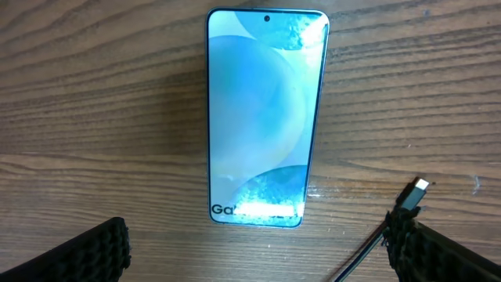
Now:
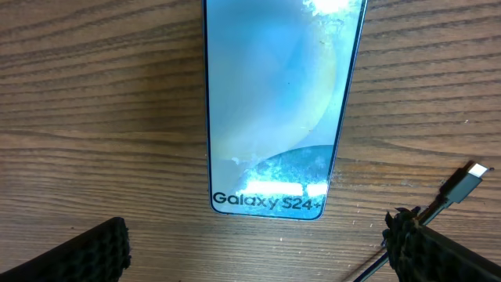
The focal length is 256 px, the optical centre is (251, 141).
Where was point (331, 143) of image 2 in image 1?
[305, 164]
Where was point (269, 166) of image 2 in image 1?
[257, 182]
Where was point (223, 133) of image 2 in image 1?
[220, 156]
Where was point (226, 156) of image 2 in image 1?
[223, 174]
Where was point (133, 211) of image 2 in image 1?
[143, 222]
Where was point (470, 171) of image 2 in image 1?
[417, 185]
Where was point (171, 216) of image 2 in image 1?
[176, 226]
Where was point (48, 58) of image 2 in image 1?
[85, 98]
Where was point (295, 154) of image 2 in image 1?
[277, 173]
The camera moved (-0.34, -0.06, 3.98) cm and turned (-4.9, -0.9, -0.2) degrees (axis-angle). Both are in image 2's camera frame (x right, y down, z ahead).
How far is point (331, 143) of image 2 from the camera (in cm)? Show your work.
In image 1: (305, 164)
Lens distortion: small
With the camera's turn undone = (305, 164) rotated by (4.9, 0.9, 0.2) degrees = (309, 142)
Shift in x = 309 − 331 = -22 px
Pixels from centre = 309 − 251 = 58 px
Depth = (focal length × move right − pixels from centre × move ahead) ÷ shift = (256 × (-0.34) − 58 × 3.98) ÷ (-22) = (-87.04 − 230.84) ÷ (-22) = -317.88 ÷ (-22) = 14.4 cm
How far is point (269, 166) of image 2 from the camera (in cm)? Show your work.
In image 1: (257, 182)
Lens distortion: small
With the camera's turn undone = (257, 182) rotated by (4.9, 0.9, 0.2) degrees = (261, 160)
Shift in x = 261 − 269 = -8 px, too small to triangulate
Depth by eye ≈ 15.4 cm
